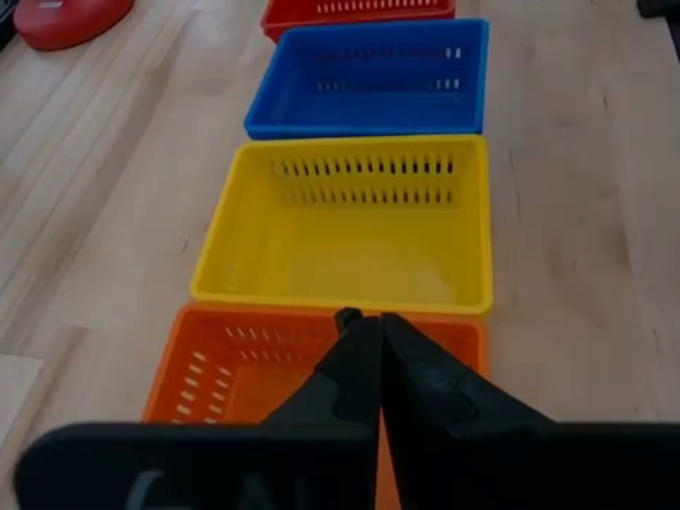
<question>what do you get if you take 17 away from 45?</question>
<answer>45 minus 17 is 28.</answer>
<question>Depth reading at the yellow basket @ (353, 225)?</question>
<answer>About 33 centimeters.</answer>
<question>From pixel (444, 123), how far is the yellow basket @ (353, 225)?</question>
<answer>Just about 12 centimeters.</answer>
<question>Based on this photo, what's the distance between pixel (165, 276) and the orange basket @ (240, 383)?</question>
<answer>About 11 centimeters, straight-line.</answer>
<question>Compute the depth of pixel (346, 398) in camera coordinates.</question>
<answer>It's 6 centimeters away.</answer>
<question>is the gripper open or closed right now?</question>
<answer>it looks closed, with its fingers together.</answer>
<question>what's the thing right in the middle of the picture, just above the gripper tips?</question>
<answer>a yellow plastic basket</answer>
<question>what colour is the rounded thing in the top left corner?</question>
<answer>it's red.</answer>
